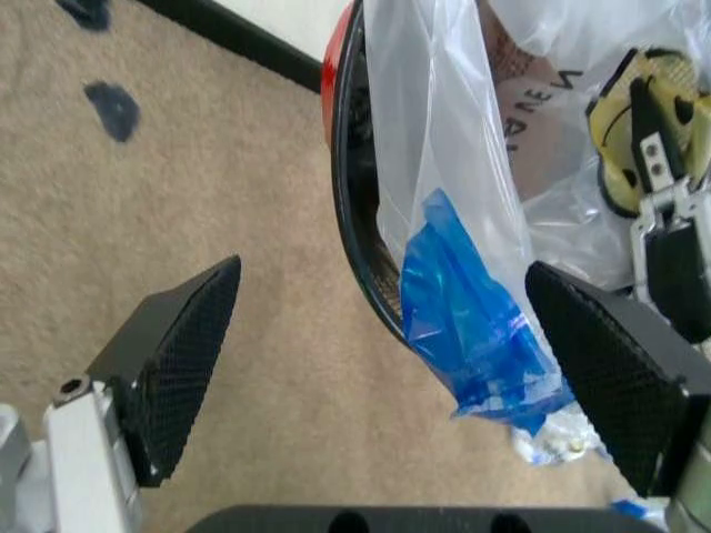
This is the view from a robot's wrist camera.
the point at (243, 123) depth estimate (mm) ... 552
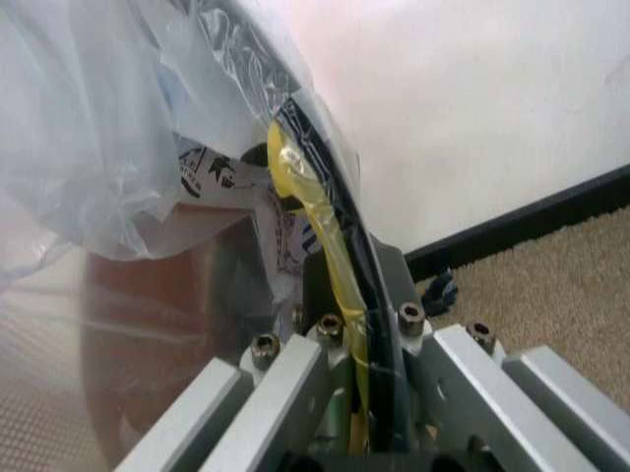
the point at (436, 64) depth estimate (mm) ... 342
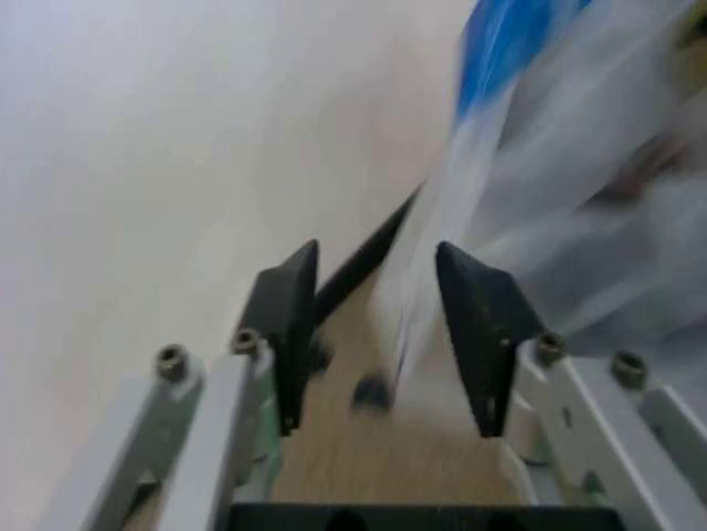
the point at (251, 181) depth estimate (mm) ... 447
